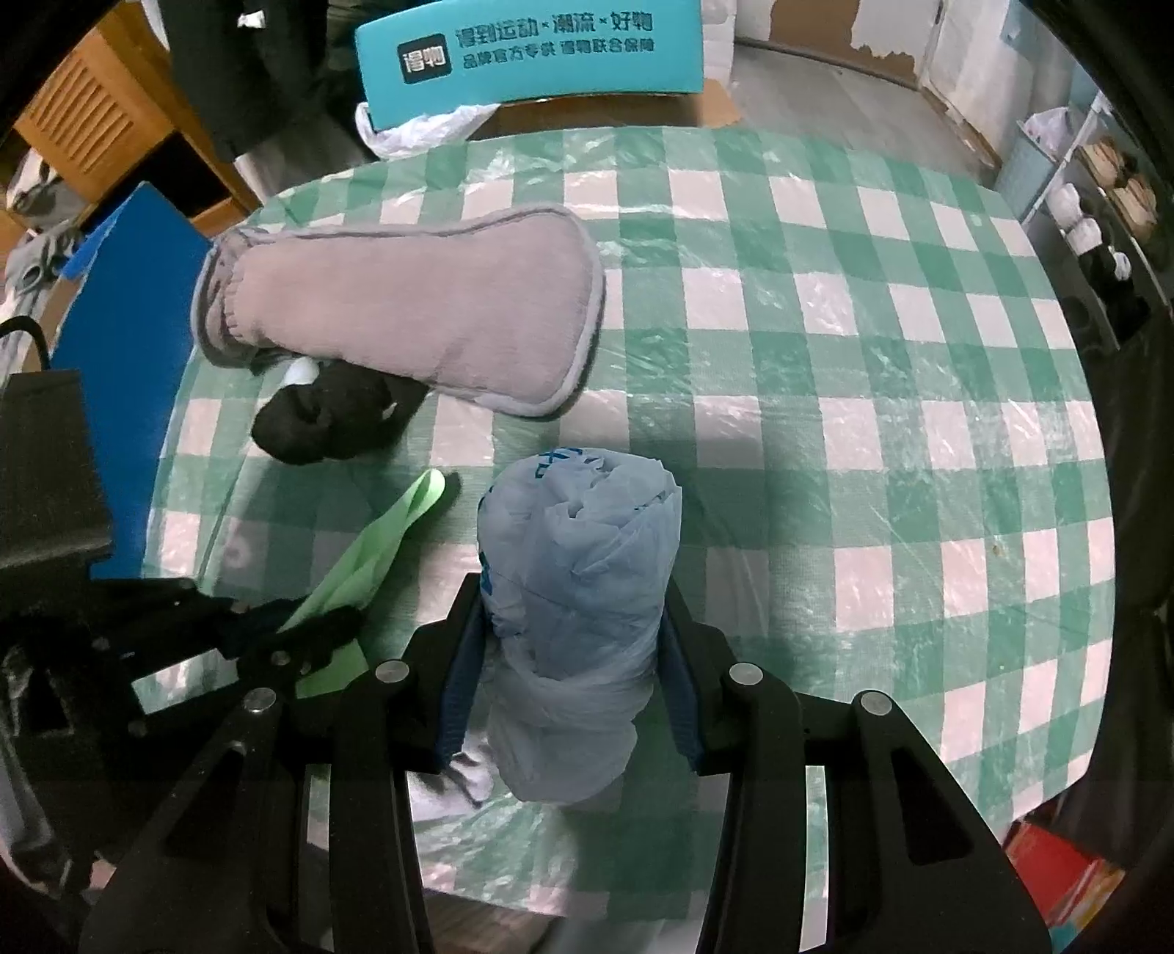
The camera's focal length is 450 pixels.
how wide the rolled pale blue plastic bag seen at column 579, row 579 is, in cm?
3.7 cm
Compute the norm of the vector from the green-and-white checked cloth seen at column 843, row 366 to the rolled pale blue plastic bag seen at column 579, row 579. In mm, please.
178 mm
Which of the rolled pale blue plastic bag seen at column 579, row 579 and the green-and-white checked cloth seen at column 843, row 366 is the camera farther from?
the green-and-white checked cloth
